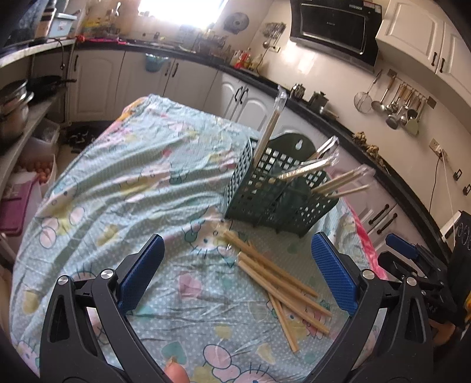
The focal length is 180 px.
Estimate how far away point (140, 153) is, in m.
0.315
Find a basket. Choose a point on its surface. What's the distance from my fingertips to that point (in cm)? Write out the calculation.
Where the fingertips would meet: pixel (235, 235), depth ≈ 13.1 cm
Basket: pixel (257, 198), depth ≈ 27.6 cm
Ahead = object depth - fingertip depth = 27.6 - 13.1 = 14.5 cm
Right of the fingertips ≈ 3.4 cm
Down from the fingertips ≈ -1.8 cm
Total distance = √(ahead² + right² + down²) = √(14.5² + 3.4² + (-1.8)²) = 15.0 cm
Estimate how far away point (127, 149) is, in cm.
31.4
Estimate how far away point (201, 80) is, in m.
1.347
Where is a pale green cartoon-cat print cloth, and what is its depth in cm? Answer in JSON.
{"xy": [157, 172], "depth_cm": 30.6}
